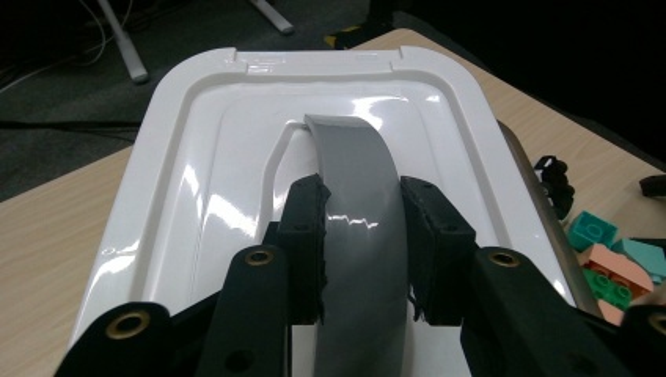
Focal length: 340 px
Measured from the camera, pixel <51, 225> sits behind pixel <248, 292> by 292 mm.
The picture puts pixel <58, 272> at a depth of 321 mm.
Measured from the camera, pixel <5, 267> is 324 mm away.
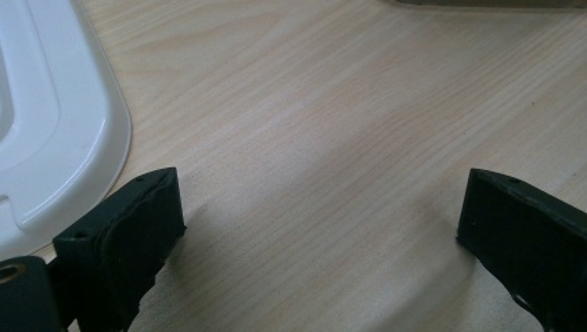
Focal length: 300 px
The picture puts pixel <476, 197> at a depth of 78 mm.
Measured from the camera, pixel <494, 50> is 135 mm away.
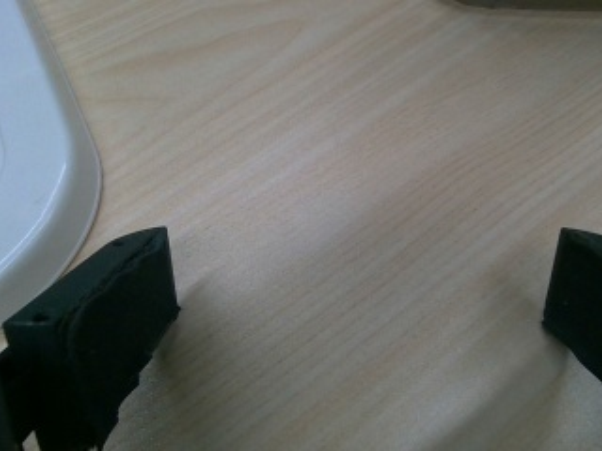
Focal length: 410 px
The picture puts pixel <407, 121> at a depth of 125 mm.
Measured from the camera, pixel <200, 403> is 94 mm away.
